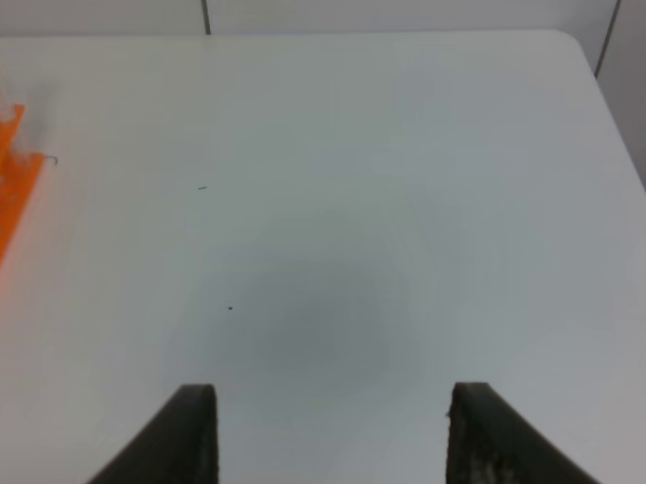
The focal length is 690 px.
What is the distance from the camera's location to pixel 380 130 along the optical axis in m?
0.58

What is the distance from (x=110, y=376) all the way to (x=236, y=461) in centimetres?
9.7

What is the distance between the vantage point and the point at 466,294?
0.45m

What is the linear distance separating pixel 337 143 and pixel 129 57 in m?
0.24

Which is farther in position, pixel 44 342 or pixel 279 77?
pixel 279 77

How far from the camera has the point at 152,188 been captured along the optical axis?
529mm

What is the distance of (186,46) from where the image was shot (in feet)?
2.21

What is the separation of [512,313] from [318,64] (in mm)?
323

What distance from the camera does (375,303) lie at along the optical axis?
44.7 centimetres

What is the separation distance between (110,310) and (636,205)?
0.38 metres

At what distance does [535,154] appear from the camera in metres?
0.56

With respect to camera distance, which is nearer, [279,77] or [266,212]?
[266,212]

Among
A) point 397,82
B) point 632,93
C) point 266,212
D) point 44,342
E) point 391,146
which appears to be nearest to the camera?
point 44,342

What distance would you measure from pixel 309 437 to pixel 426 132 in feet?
0.97

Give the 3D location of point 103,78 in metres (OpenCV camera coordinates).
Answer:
(-0.201, -0.149, 0.636)

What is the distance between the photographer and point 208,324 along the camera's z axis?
1.432ft

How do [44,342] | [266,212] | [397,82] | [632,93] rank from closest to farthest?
[44,342]
[266,212]
[397,82]
[632,93]

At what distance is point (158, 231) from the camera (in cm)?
49.6

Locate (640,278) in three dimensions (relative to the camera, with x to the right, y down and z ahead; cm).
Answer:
(20.9, 2.4, 46.4)

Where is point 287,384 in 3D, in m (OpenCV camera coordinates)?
(-0.021, 0.084, 0.404)

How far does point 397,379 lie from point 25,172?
32.2 cm

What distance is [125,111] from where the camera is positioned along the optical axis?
600 mm

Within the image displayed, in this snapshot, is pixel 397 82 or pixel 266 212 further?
pixel 397 82
